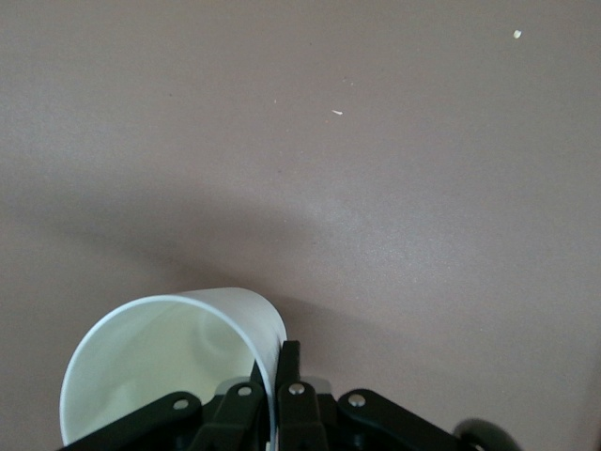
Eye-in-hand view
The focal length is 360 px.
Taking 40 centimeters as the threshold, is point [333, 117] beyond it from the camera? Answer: Nope.
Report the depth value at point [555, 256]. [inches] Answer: It's 9.0 inches away.
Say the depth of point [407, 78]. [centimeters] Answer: About 22.6 centimeters.
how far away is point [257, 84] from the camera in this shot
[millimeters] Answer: I'd say 223 millimeters.
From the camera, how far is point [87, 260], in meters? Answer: About 0.217 meters from the camera.
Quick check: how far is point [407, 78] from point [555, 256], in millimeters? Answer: They're about 146 millimeters apart.
